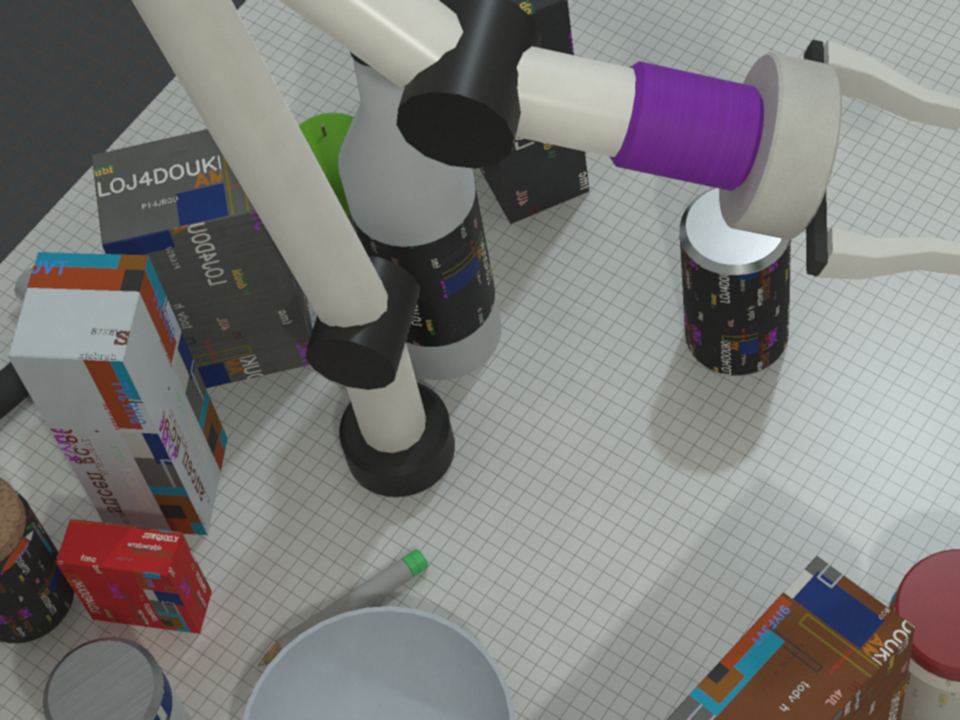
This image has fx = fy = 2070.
the can at column 732, row 291 / the bottle at column 421, row 233 distance (meters) = 0.2
the box at column 120, row 389 z distance from camera (meters) = 1.1
the can at column 732, row 291 camera range (meters) = 1.2
